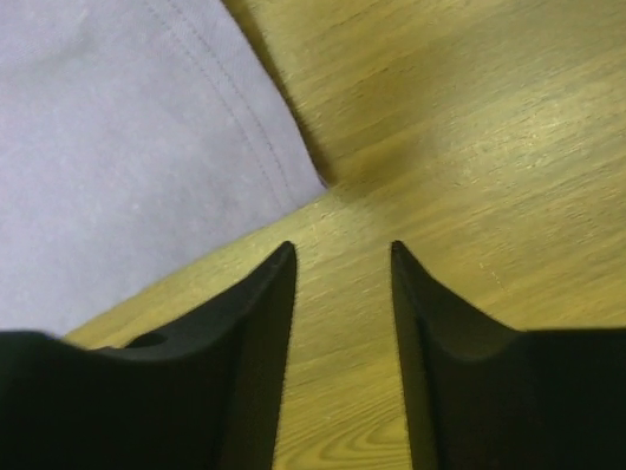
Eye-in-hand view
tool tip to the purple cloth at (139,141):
8.9 cm
